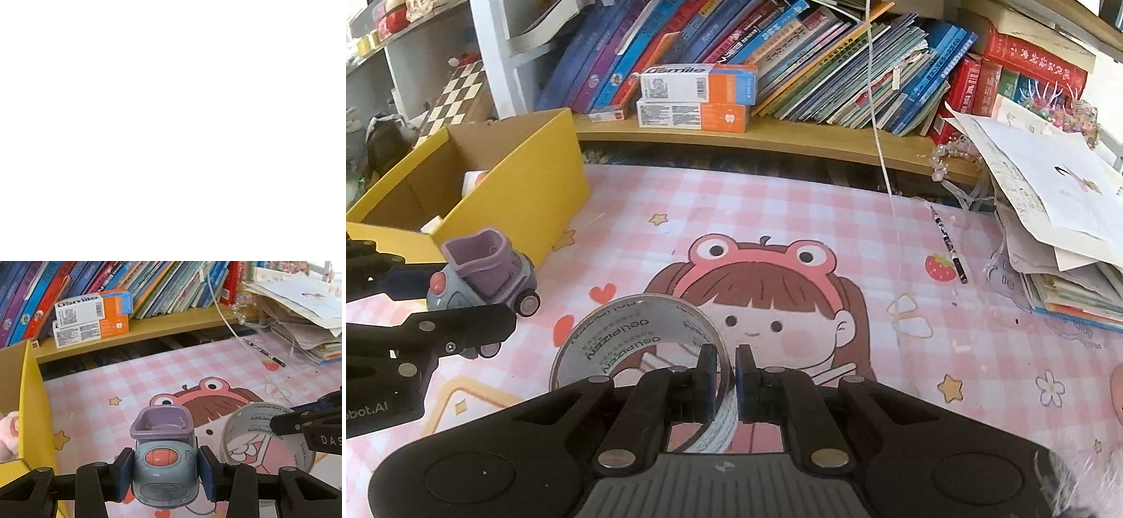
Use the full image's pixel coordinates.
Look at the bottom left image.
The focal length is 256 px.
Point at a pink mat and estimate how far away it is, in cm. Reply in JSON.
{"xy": [133, 387], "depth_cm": 42.0}
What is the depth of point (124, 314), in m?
0.47
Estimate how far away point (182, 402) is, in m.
0.39
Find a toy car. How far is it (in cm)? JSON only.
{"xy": [164, 464], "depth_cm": 12.6}
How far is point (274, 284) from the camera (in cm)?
49.7
